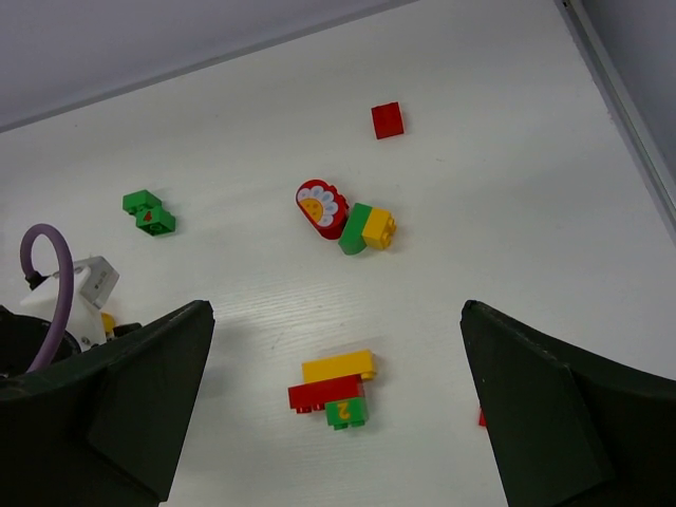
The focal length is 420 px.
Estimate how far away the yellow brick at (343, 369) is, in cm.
37.9
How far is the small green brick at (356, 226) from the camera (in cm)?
42.0
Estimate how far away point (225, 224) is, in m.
0.487
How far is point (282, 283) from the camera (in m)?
0.443
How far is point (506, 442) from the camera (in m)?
0.109
